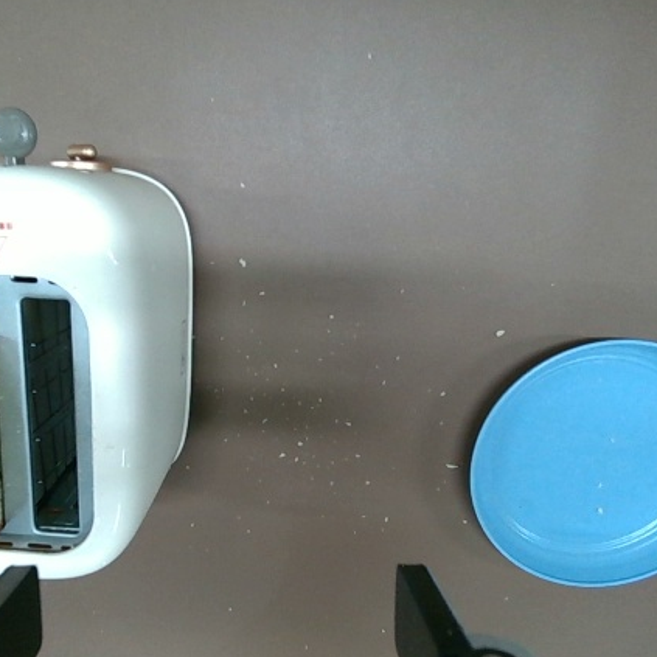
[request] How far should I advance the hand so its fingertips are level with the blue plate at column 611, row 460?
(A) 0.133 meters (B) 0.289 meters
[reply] B
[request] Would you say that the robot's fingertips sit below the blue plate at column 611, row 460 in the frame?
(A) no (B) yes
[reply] B
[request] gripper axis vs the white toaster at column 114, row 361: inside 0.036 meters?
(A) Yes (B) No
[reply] B
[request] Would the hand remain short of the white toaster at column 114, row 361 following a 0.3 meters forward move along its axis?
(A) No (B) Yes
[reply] A
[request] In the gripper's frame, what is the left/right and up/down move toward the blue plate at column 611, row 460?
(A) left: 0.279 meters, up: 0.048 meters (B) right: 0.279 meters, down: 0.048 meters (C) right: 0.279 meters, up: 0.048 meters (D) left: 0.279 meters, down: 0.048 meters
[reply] B
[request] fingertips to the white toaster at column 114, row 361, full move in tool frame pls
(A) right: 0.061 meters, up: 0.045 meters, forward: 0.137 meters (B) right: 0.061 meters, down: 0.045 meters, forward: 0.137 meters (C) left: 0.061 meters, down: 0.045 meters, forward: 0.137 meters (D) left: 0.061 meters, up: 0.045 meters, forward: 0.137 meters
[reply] D
